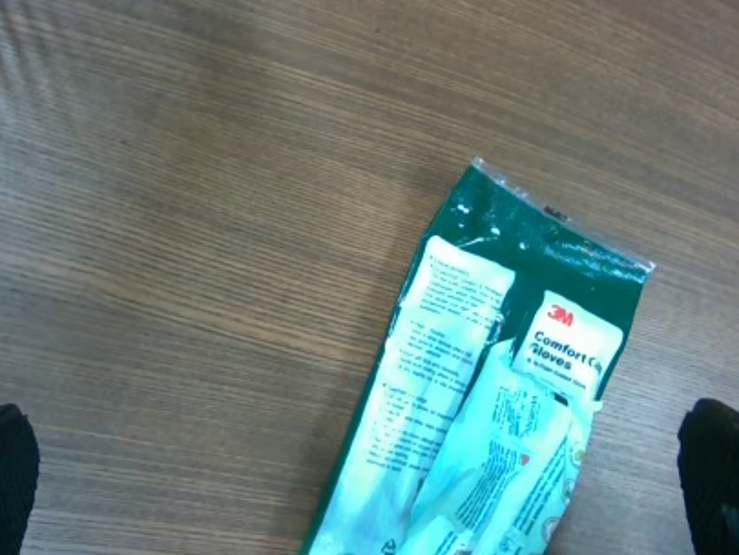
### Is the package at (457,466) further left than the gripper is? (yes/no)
no

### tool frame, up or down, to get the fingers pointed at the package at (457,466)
You'd move down.

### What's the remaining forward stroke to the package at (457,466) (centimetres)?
Something like 13.7 cm.

